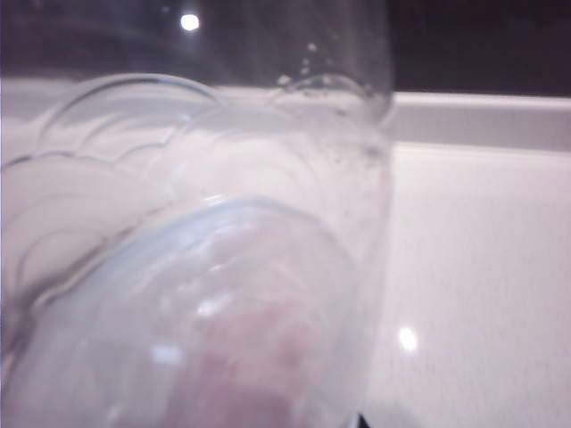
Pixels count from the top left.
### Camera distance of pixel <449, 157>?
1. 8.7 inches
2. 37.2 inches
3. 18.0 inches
3

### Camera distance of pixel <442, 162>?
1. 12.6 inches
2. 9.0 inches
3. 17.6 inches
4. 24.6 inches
3

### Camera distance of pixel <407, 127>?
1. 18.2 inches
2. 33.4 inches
1

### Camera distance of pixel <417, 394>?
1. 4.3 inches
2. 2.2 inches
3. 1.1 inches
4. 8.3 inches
4

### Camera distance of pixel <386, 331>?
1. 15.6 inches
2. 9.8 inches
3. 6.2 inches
2

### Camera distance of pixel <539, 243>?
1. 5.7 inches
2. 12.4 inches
2

